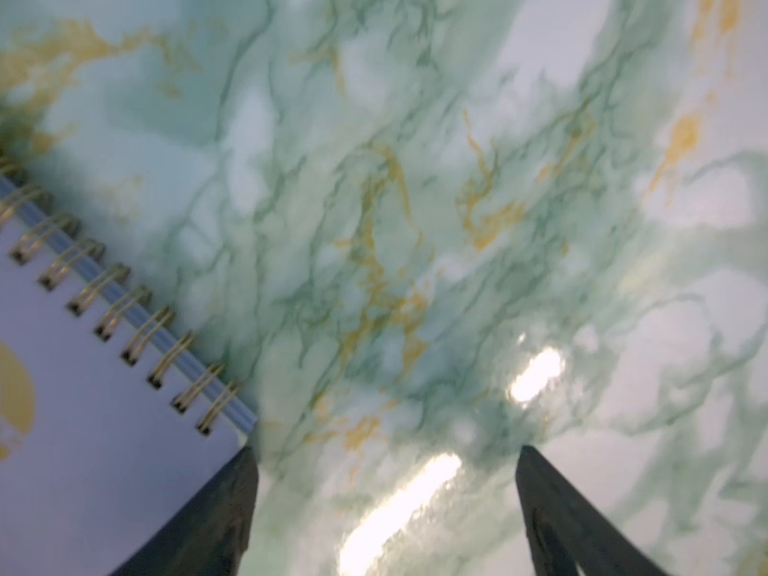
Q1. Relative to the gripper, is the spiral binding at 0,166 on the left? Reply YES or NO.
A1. YES

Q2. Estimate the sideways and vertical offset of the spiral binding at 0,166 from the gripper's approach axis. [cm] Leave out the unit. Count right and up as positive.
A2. [-10.3, 7.5]

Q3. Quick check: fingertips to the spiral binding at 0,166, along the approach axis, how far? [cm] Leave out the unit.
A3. 2.7

